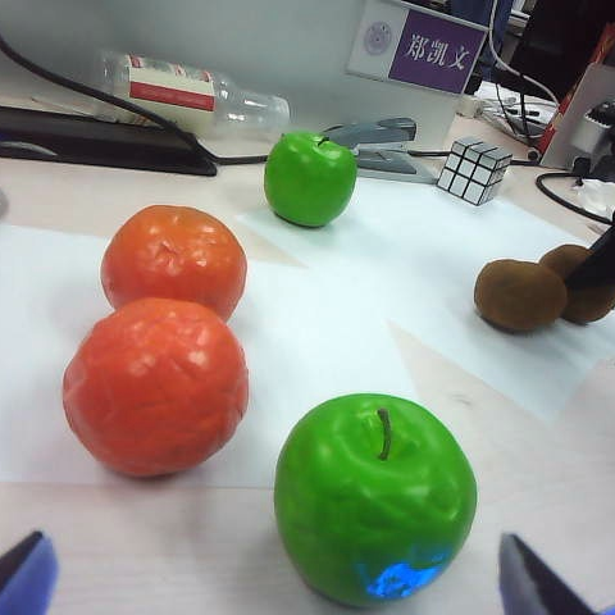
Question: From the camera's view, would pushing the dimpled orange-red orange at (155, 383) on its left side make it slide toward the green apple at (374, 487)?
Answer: yes

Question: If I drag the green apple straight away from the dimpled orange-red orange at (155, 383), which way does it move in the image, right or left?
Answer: right

